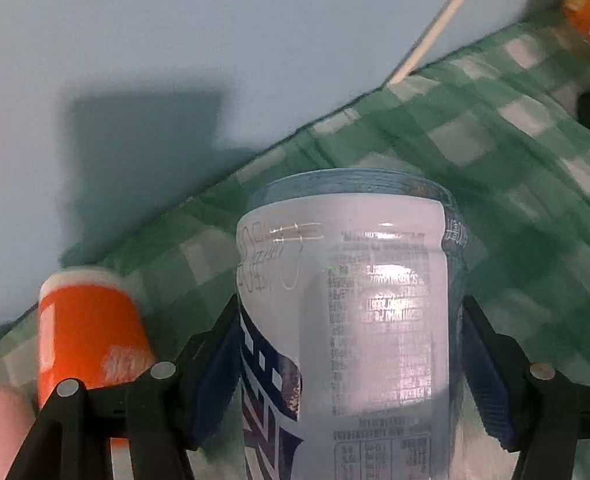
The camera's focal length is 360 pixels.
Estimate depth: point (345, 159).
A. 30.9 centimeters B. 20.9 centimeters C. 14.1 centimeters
B
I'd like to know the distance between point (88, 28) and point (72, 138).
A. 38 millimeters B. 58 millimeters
B
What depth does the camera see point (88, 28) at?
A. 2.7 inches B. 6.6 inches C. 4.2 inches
C
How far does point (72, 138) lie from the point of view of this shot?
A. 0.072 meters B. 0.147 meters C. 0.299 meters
B
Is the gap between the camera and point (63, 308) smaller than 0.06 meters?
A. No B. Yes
A
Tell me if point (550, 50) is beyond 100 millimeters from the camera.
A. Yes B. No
A
